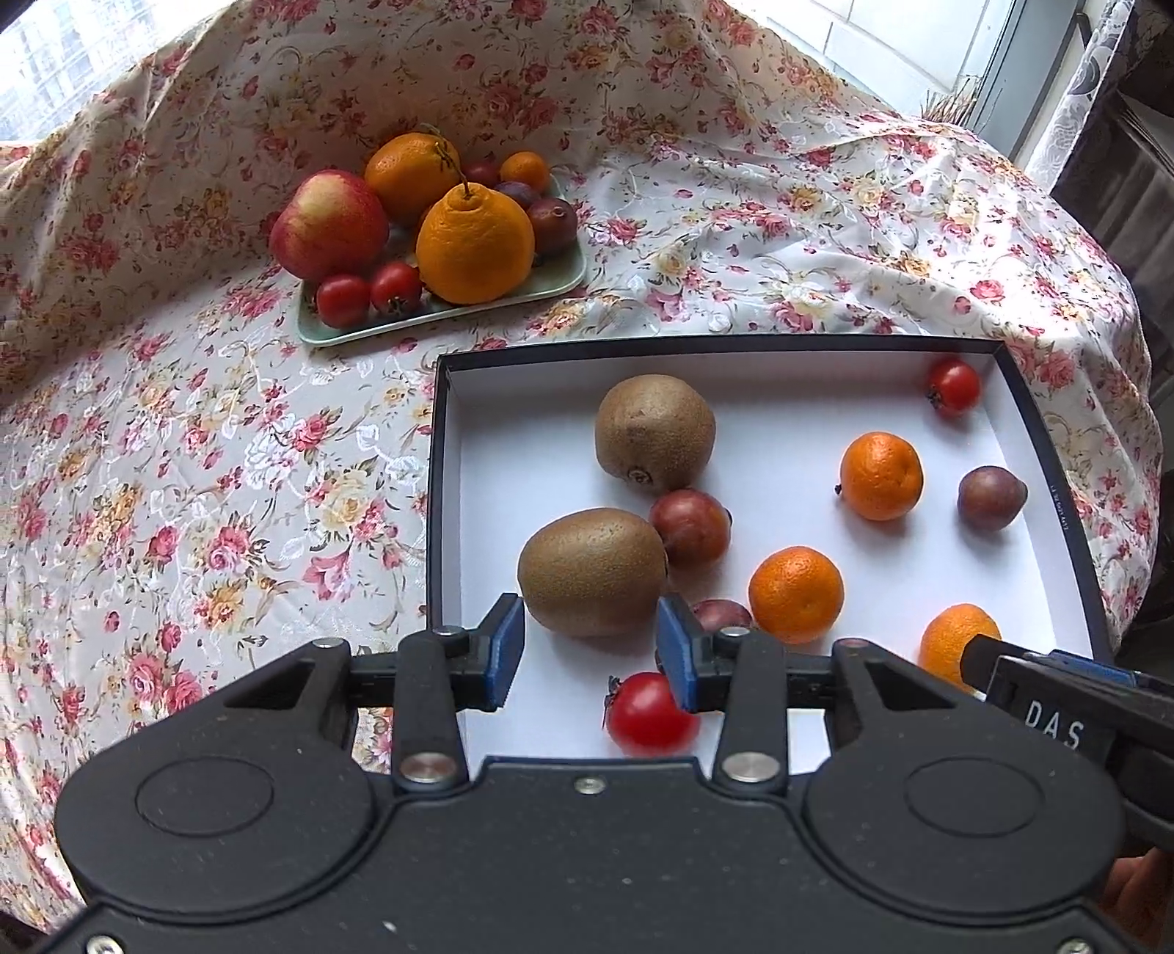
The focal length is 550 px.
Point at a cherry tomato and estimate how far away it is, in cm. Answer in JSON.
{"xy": [646, 723], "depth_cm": 18.8}
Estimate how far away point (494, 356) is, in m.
0.247
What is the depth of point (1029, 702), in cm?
10.1
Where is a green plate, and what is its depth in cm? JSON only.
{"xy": [560, 273], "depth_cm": 32.1}
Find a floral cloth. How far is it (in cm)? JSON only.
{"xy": [213, 492], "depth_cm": 25.6}
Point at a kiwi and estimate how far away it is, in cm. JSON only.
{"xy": [654, 425], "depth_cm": 22.1}
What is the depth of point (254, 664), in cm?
21.6
